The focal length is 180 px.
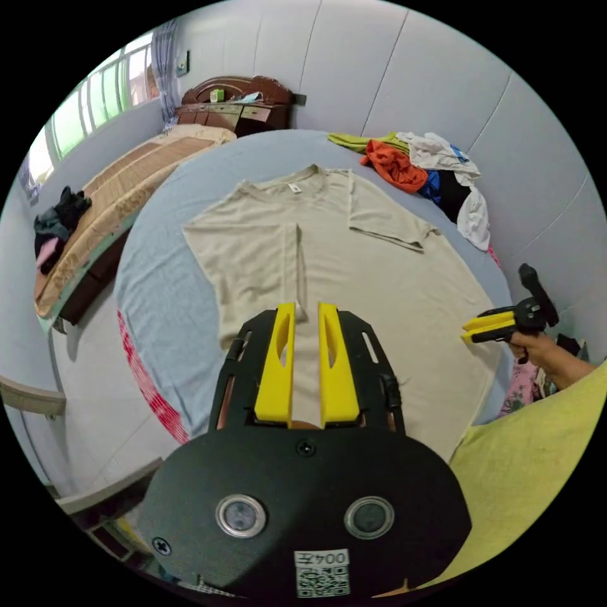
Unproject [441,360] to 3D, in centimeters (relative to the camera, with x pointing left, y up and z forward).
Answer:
(-29.0, -10.8, 30.9)

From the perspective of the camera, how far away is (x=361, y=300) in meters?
0.325

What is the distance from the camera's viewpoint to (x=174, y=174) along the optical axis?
40.5 centimetres

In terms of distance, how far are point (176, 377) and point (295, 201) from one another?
1.489ft

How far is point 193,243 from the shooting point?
316mm

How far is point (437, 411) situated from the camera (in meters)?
0.268

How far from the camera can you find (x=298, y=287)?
0.314 metres

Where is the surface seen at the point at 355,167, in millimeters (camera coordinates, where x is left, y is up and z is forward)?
(-190, 545, 542)

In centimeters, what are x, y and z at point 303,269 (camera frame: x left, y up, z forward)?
(0.5, 7.7, 33.0)

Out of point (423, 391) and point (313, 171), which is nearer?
point (423, 391)

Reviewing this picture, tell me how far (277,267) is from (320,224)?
15.8 cm

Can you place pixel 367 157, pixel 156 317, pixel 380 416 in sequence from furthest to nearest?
pixel 367 157
pixel 156 317
pixel 380 416

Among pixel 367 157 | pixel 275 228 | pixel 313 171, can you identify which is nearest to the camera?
pixel 275 228

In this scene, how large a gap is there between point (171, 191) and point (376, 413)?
0.665m

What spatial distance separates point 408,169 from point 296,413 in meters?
0.858

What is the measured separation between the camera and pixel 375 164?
52.7 centimetres

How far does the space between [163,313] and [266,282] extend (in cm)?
20.0

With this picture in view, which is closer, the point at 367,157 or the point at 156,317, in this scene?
the point at 156,317

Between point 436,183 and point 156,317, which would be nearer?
point 156,317

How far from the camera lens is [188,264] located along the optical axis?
299 millimetres

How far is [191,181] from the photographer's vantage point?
395 mm

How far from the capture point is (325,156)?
54.3 centimetres

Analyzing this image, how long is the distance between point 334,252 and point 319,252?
3.3 centimetres
